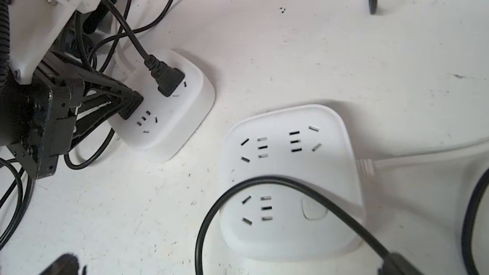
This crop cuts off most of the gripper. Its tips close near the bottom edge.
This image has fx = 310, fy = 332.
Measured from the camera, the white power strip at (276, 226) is 20.2 centimetres away.
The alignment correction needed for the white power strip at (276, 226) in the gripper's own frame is 2.9 centimetres right and 7.5 centimetres down.
